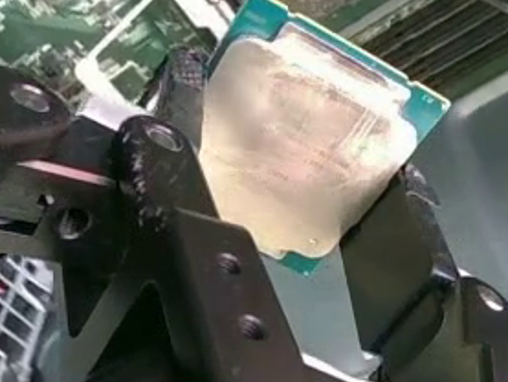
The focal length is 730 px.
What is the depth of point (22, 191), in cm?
10.1
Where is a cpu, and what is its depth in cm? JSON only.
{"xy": [309, 147], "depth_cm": 14.2}
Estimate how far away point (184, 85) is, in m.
0.133
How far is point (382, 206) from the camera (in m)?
0.147
